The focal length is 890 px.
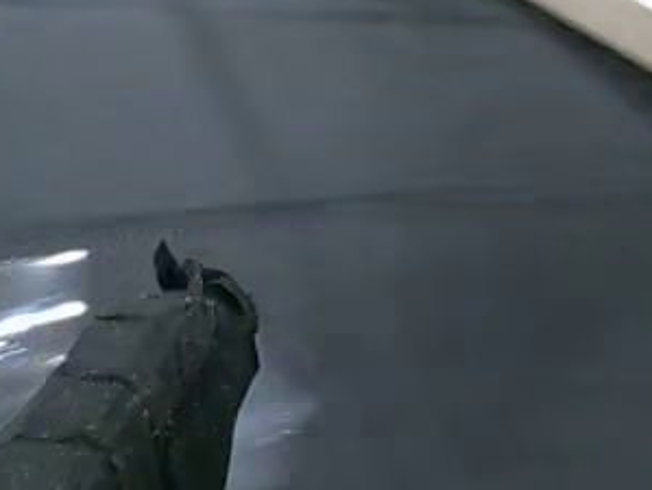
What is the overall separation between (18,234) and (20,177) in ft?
0.10

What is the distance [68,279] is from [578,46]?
1.033ft

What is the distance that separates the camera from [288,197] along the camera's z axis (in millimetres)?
301

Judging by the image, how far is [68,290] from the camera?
249 mm

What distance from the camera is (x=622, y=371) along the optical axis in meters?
0.24

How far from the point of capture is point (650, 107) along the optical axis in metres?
0.41

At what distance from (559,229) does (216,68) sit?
16.5 cm

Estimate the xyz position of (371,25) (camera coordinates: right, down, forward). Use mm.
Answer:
(23, -112, 451)

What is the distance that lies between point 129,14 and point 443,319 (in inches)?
9.69

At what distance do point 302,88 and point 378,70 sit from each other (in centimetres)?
4.4

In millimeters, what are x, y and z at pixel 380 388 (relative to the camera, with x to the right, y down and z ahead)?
(14, 36, 227)

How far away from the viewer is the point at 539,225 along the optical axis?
302mm

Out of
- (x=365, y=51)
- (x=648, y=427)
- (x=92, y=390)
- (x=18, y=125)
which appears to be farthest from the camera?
(x=365, y=51)

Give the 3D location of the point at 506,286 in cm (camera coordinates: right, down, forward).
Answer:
(5.5, 1.3, 26.9)

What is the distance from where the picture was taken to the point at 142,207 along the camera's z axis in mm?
287

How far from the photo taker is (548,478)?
0.20 m

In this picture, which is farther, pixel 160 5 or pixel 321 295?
pixel 160 5

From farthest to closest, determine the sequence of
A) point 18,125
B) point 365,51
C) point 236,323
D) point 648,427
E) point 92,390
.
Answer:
point 365,51
point 18,125
point 648,427
point 236,323
point 92,390

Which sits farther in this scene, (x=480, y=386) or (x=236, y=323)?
(x=480, y=386)

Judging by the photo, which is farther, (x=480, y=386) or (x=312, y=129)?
(x=312, y=129)

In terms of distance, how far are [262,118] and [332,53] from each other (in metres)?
0.08

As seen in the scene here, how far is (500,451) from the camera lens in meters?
0.21

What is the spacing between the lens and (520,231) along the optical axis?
29.8cm
